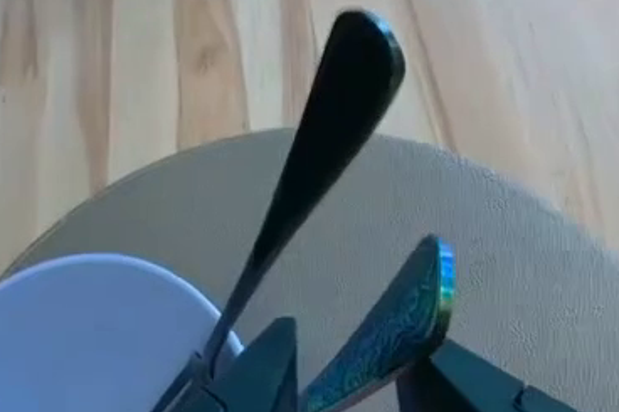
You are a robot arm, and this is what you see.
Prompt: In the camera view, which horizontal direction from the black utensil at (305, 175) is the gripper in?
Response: right

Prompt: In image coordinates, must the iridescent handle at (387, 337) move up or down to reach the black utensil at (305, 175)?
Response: up

